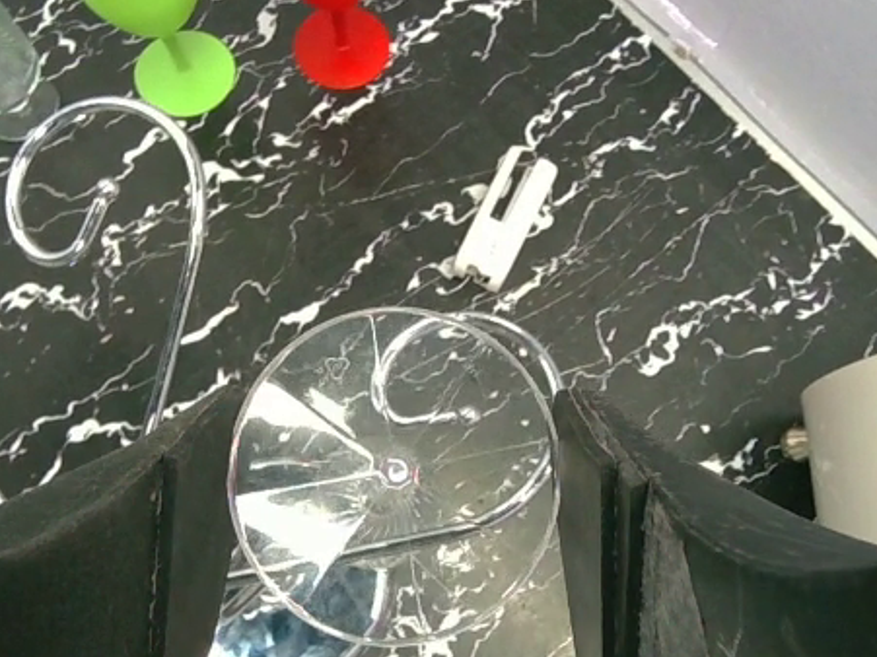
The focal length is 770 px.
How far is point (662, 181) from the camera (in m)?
0.578
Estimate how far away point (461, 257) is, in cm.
52.2
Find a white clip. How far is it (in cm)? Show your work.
Pixel: (492, 243)
Edge pixels: (479, 206), (530, 230)
Size in pixels = √((530 - 479)² + (230 - 206)²) = 56 px
True size ≈ 3.9 cm
Distance = focal length × true size / size in pixels = 770 × 3.9 / 56 = 53.6 cm
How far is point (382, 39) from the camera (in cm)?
59.5
